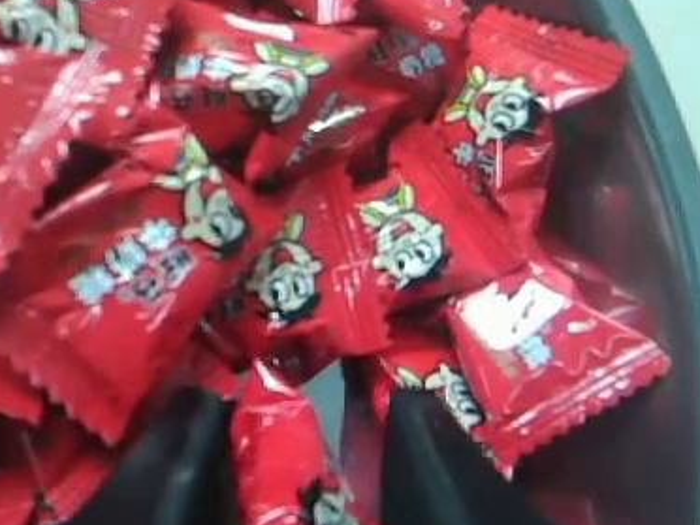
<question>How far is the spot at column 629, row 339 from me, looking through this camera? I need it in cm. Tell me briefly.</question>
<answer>The camera is 14.7 cm from the spot at column 629, row 339.</answer>
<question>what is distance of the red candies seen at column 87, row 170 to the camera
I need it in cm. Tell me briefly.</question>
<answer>Its depth is about 11.3 cm.</answer>
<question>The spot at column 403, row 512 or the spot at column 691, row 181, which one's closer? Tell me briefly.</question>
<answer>The spot at column 403, row 512 is the nearer one.</answer>
